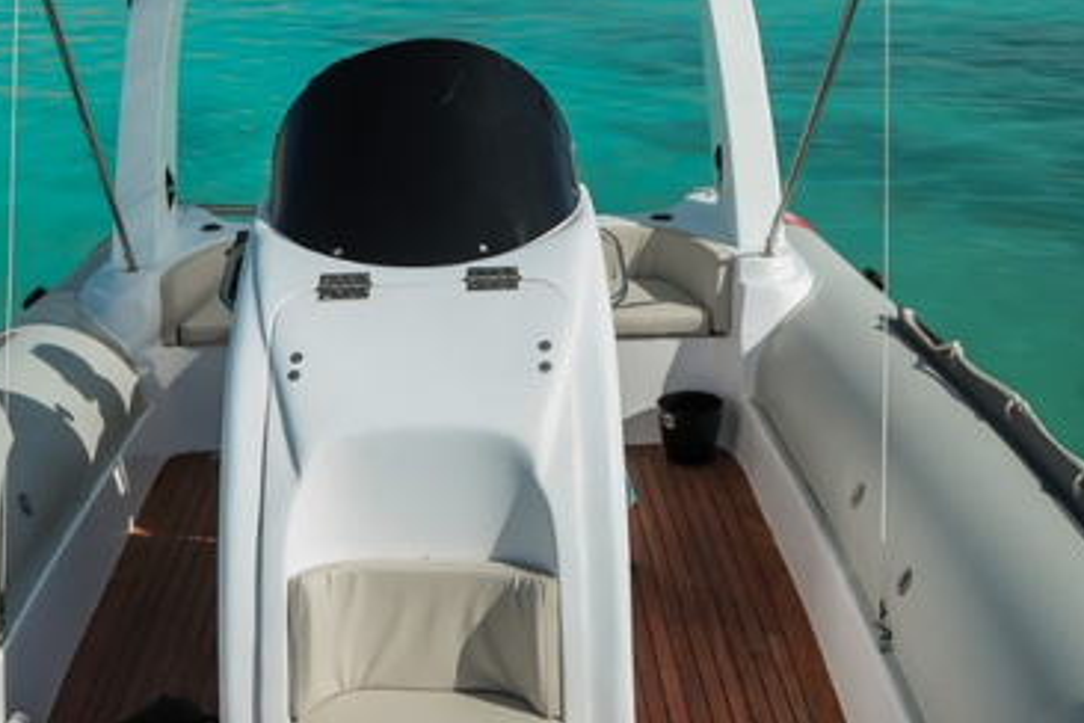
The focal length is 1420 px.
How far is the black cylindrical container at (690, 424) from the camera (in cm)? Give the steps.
Edge pixels: (690, 390), (690, 466)
True size ≈ 22.9 cm
Apparent size = 466 - 390 = 76 px
Distance = focal length · true size / apparent size = 1420 · 22.9 / 76 = 427.9 cm
